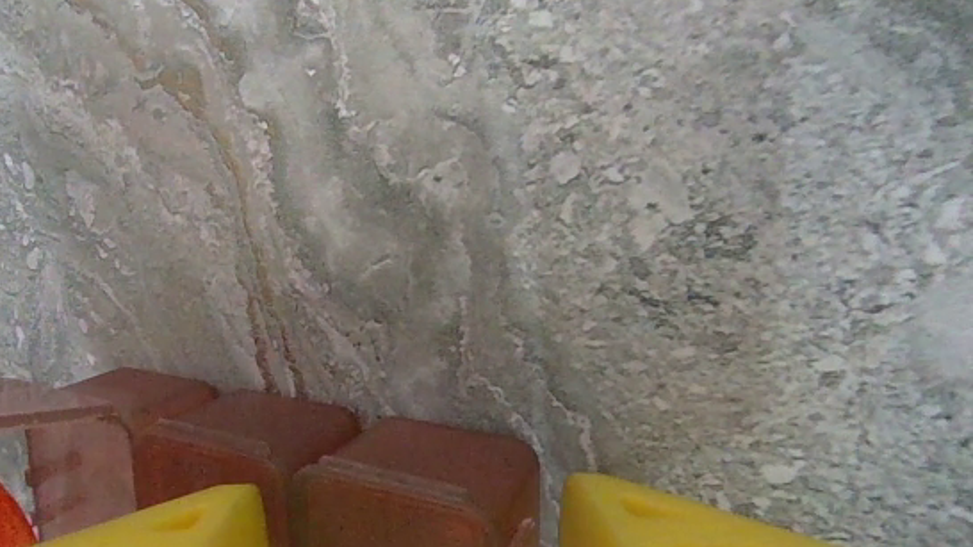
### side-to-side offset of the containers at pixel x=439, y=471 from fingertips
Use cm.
Right: 0.3 cm.

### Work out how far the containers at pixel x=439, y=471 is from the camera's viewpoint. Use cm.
Approximately 8.7 cm.

